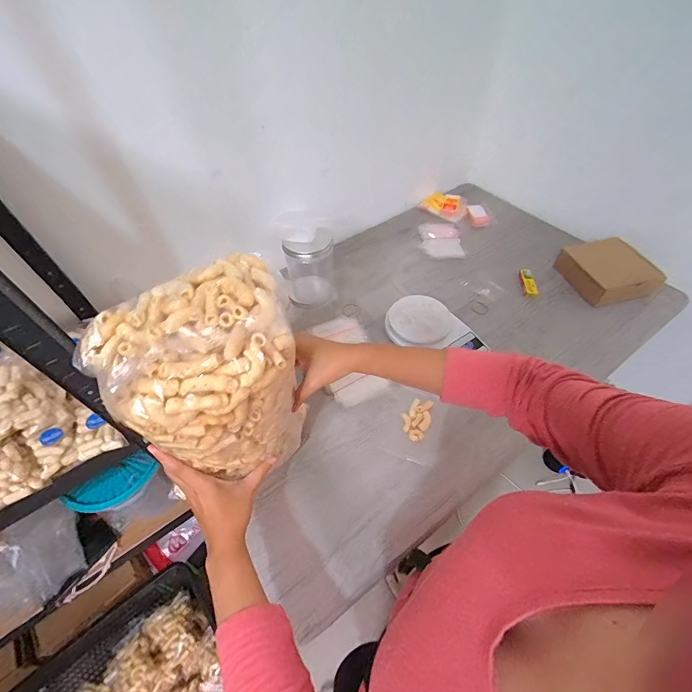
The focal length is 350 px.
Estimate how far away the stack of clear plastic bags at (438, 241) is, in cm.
99.0
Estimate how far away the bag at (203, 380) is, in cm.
40.8
